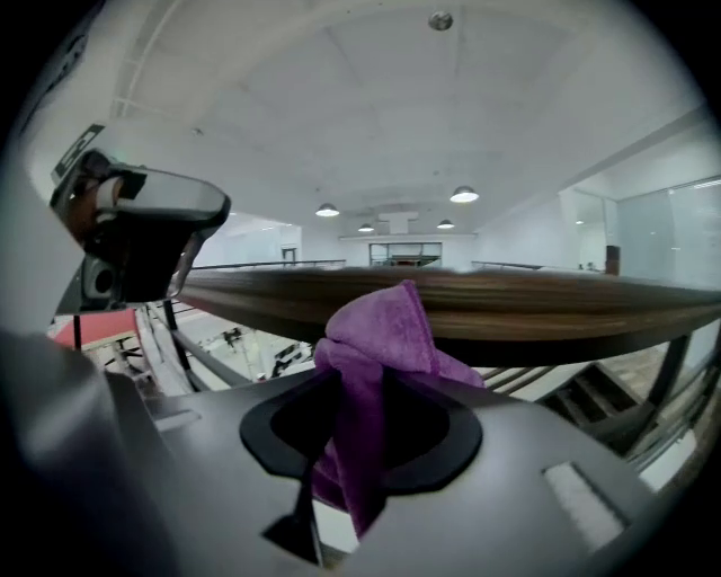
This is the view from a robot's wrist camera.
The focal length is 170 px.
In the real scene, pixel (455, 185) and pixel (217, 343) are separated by 35 ft, point to point.
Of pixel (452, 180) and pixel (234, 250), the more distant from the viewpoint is pixel (234, 250).
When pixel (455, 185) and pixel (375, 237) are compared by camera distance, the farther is pixel (375, 237).
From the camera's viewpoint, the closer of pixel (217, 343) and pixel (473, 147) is pixel (473, 147).
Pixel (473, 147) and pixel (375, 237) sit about 18 ft from each other.
